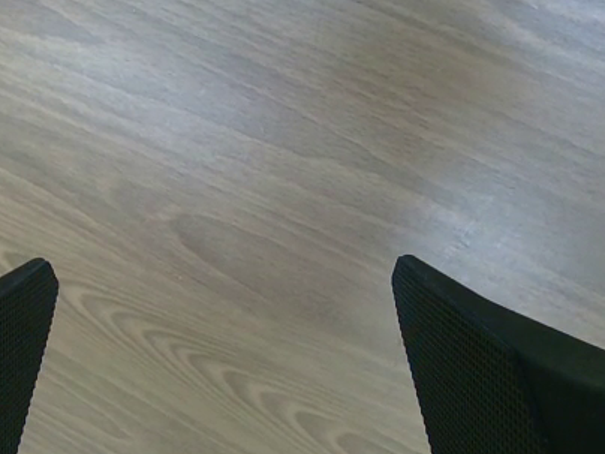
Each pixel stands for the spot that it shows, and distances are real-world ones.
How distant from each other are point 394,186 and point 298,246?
5.1 centimetres

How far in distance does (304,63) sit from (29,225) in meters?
0.170

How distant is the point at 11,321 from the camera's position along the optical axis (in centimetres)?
11.8

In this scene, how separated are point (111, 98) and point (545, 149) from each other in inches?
7.20

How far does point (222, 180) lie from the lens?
0.264 m

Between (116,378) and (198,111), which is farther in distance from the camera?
(116,378)

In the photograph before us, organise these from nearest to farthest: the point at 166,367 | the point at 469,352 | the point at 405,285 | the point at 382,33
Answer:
the point at 469,352
the point at 405,285
the point at 382,33
the point at 166,367

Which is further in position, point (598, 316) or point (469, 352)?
point (598, 316)

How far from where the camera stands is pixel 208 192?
0.878 feet

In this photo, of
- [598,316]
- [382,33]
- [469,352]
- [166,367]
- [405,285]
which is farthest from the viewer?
[166,367]

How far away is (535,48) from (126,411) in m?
0.274

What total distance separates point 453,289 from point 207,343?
7.89 inches

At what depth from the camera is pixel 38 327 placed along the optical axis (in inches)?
5.27

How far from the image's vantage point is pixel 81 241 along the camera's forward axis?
0.966ft

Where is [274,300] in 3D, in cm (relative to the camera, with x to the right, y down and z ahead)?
(-1.4, 3.4, 28.2)

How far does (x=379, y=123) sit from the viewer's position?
23.9 centimetres

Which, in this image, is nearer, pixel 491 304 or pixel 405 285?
pixel 491 304

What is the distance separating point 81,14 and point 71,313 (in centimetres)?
15.9

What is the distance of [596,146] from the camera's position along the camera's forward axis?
225mm

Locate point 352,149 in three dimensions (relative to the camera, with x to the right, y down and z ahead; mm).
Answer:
(20, -32, 245)

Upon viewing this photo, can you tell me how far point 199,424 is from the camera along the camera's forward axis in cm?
32.2

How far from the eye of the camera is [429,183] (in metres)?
0.244

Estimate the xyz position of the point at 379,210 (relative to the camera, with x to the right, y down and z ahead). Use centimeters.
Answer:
(3.2, -0.7, 25.3)
